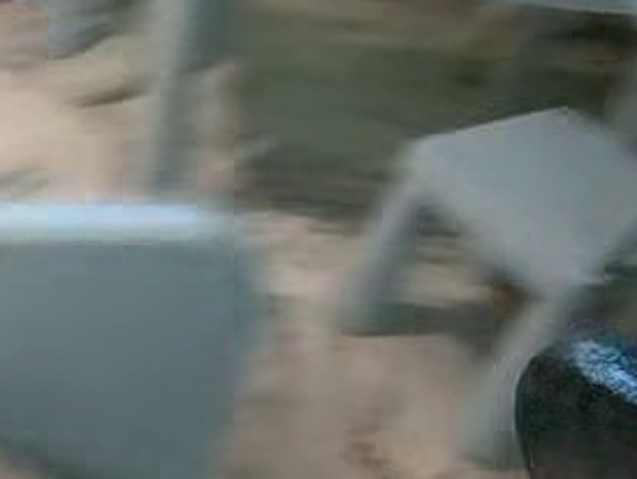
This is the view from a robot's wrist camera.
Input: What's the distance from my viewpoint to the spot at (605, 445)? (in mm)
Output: about 88 mm
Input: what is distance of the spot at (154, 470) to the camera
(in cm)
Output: about 38 cm
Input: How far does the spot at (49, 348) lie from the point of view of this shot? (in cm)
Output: about 33 cm
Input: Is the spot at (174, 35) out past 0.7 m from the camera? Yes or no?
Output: yes
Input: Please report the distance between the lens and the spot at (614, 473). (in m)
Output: about 0.09 m
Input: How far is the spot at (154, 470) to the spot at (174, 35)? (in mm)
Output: about 840 mm
